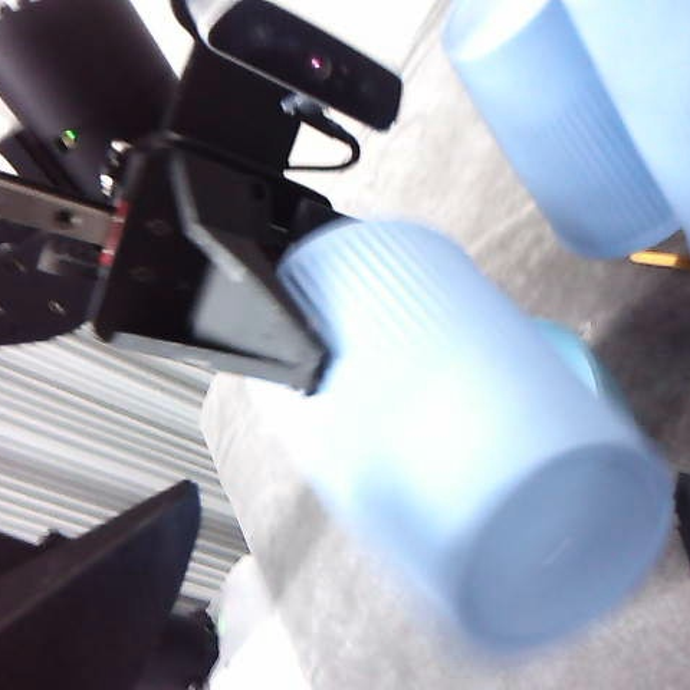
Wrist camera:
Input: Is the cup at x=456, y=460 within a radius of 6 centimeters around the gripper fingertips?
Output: yes
